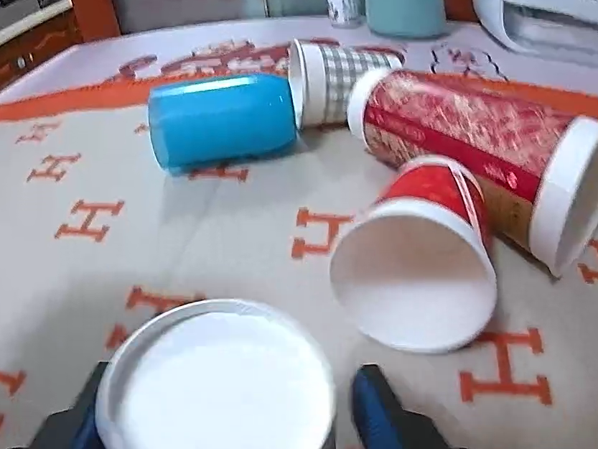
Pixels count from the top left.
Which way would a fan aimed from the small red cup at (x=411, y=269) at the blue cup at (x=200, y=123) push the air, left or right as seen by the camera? Left.
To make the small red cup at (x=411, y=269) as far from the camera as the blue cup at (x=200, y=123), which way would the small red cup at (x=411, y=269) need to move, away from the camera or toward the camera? Away from the camera.
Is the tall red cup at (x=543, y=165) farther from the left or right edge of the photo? Left.
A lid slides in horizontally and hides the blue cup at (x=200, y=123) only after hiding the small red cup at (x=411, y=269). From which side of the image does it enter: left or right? Right.
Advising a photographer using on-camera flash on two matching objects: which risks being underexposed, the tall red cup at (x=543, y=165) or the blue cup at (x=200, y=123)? The blue cup.
